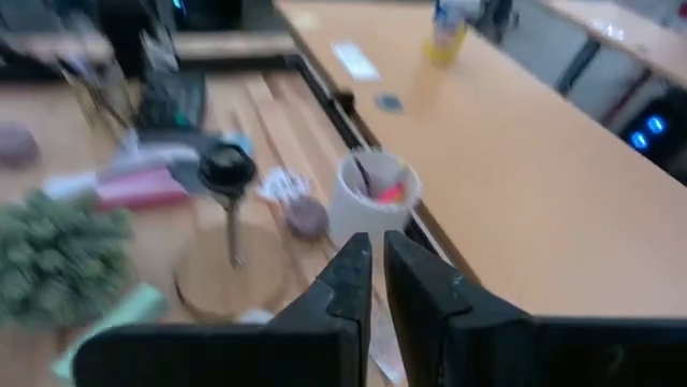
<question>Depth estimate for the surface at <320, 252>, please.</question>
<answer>52.1 cm from the camera.</answer>
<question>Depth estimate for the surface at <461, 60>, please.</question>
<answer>109.6 cm from the camera.</answer>
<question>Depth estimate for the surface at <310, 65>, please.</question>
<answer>85.9 cm from the camera.</answer>
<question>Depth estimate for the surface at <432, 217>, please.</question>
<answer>62.4 cm from the camera.</answer>
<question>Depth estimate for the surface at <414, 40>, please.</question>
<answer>113.0 cm from the camera.</answer>
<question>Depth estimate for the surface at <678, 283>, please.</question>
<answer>63.0 cm from the camera.</answer>
